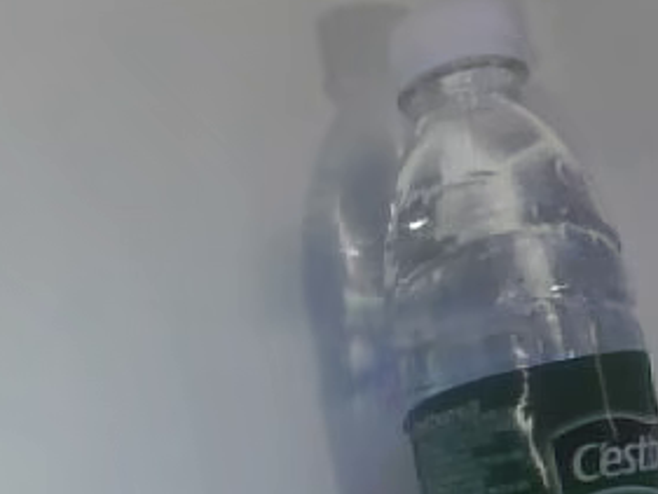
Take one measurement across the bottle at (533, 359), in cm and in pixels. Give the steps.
Real size ≈ 5.6 cm
Edges: (403, 392), (639, 334)
Apparent size = √((639 - 403)² + (392 - 334)²) = 243 px
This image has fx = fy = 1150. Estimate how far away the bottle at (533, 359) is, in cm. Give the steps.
Depth = focal length · real size / apparent size = 1150 · 5.6 / 243 = 26.5 cm
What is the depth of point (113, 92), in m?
0.315
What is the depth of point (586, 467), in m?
0.254
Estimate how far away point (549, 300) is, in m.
0.261
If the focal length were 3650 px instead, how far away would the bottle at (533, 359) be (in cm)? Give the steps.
Depth = focal length · real size / apparent size = 3650 · 5.6 / 243 = 84.1 cm
